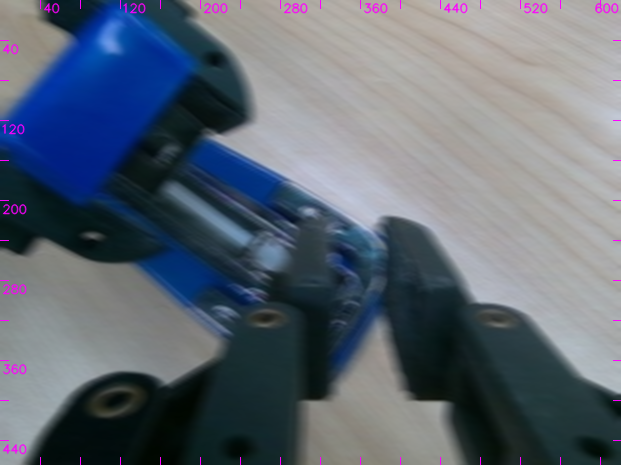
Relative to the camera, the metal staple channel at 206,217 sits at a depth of 134 mm.
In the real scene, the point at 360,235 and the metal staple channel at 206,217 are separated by 49 mm, point to point.
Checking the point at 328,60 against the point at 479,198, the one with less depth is the point at 479,198.
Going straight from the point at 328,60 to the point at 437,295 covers 146 mm.
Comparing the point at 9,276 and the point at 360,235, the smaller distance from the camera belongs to the point at 360,235.
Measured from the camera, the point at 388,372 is 137 mm away.
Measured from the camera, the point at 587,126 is 161 mm away.
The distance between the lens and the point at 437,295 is 68 mm.
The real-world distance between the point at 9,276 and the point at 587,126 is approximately 231 mm.
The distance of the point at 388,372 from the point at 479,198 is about 72 mm.
